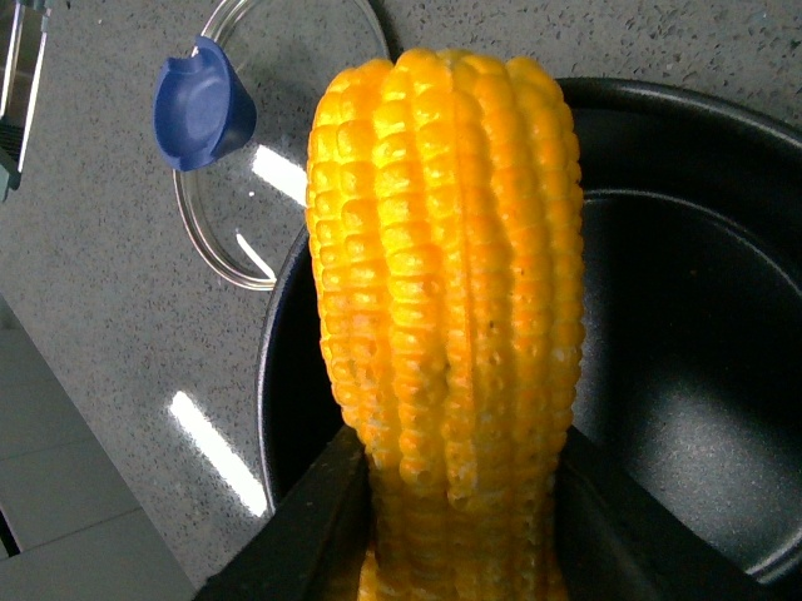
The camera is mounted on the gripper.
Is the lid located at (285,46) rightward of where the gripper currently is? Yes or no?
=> No
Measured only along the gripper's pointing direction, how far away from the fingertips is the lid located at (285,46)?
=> Roughly 22.1 cm
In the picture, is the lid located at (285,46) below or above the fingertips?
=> Above
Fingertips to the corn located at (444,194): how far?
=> Roughly 4.7 cm
